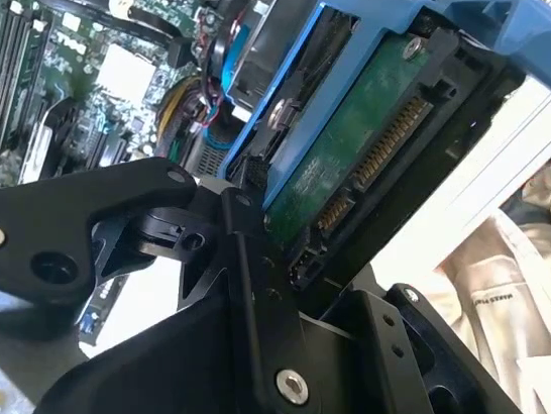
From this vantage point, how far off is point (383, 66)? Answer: around 10.4 centimeters
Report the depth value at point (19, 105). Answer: around 37.5 centimeters
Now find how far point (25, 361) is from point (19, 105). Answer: around 39.7 centimeters
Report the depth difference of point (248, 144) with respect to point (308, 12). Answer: around -6.9 centimeters
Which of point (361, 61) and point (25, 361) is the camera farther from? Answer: point (361, 61)
